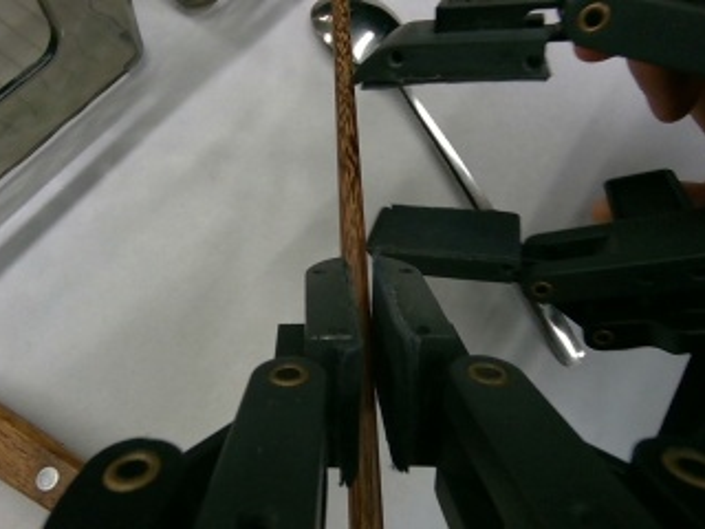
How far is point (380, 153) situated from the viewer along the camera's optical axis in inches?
7.65

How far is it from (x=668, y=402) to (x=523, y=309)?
63 millimetres

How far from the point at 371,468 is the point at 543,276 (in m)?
0.07

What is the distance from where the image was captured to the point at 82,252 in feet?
0.52

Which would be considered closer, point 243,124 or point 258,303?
point 258,303

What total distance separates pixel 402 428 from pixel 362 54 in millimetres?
170

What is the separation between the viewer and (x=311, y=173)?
0.609ft

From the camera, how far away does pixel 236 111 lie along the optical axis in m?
0.19

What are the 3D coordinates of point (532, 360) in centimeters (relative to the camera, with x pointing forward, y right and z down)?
(18.0, 6.5, 3.5)

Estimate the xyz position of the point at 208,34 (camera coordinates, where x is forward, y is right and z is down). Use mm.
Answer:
(196, -61, -97)

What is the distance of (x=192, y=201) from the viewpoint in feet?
0.56

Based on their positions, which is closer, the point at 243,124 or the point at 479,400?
the point at 479,400

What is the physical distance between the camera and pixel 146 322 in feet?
0.51

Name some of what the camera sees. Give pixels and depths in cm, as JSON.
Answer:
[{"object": "chopstick", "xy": [349, 166], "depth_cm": 10.8}]

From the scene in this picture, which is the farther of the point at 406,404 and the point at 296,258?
the point at 296,258

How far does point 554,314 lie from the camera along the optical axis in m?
0.18

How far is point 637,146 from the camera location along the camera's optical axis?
0.22m

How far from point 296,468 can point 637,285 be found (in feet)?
0.36
